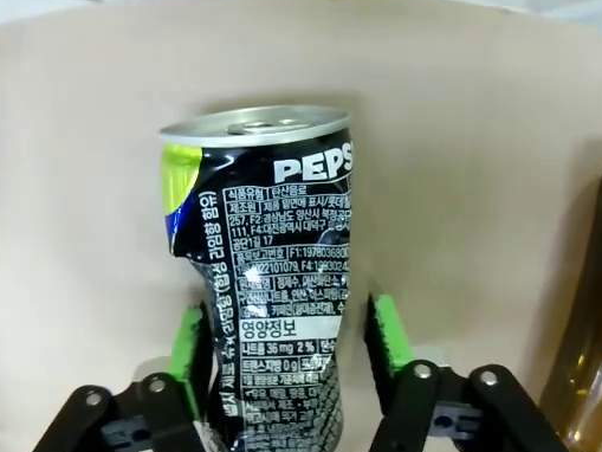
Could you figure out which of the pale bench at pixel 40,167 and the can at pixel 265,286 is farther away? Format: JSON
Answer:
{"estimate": "pale bench"}
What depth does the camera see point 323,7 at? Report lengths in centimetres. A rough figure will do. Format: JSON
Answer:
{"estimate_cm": 12}
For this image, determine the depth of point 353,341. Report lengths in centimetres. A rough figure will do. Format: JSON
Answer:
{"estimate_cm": 16}
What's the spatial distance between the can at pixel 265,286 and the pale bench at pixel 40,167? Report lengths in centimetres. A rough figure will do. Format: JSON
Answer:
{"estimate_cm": 10}
